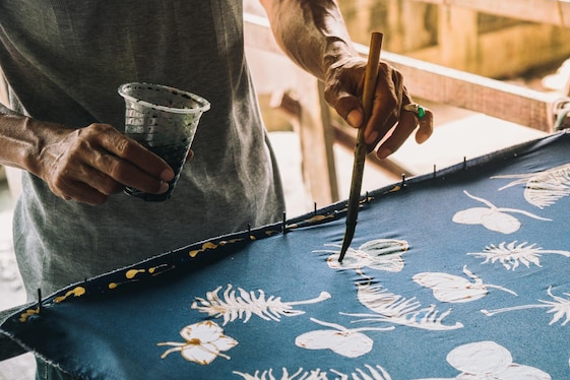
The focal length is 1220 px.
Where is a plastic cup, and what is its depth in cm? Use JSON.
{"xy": [162, 125], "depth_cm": 114.3}
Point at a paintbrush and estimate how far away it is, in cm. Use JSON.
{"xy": [361, 139], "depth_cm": 125.4}
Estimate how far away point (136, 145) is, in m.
1.121
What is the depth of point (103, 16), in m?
1.329
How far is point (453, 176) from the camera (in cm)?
145.7
